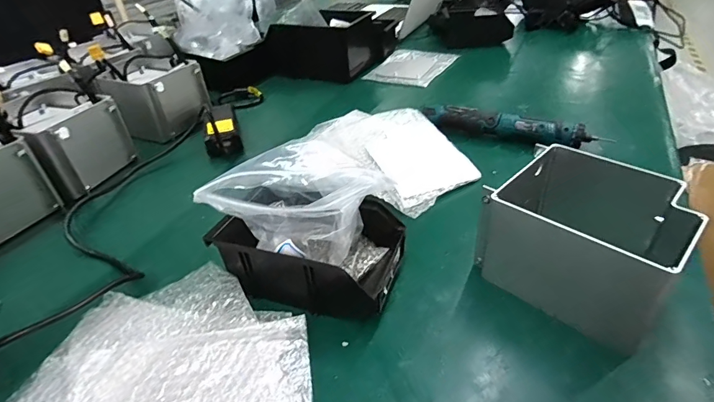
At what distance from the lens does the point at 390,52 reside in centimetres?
101.4

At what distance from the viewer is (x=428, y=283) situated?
0.417 metres

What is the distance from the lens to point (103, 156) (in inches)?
24.29

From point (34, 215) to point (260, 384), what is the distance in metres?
0.451

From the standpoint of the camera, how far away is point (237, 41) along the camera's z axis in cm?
91.3

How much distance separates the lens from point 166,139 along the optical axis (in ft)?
2.372

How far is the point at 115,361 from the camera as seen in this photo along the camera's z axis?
0.341 metres

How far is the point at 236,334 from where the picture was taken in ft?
1.140

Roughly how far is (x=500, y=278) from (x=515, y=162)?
0.811ft

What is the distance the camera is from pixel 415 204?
0.513 metres

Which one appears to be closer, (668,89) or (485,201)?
(485,201)

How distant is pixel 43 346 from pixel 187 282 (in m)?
0.143

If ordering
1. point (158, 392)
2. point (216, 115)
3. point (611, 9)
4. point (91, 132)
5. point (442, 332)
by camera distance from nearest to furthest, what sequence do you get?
point (158, 392) → point (442, 332) → point (91, 132) → point (216, 115) → point (611, 9)

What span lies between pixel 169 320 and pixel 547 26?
1163 millimetres

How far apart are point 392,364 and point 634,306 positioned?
0.653 ft

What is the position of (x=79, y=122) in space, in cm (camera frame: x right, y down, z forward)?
(-39.0, -11.0, 58.2)

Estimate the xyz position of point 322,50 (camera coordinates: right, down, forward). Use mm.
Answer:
(-73, -329, 890)

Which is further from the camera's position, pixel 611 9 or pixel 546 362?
pixel 611 9

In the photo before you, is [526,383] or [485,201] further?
[485,201]

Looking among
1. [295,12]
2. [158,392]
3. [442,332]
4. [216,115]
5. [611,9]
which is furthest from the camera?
[611,9]

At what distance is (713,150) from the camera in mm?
1046

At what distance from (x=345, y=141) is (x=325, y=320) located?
0.996 feet

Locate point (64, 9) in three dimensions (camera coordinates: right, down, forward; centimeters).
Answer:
(-88.8, -58.4, 127.4)
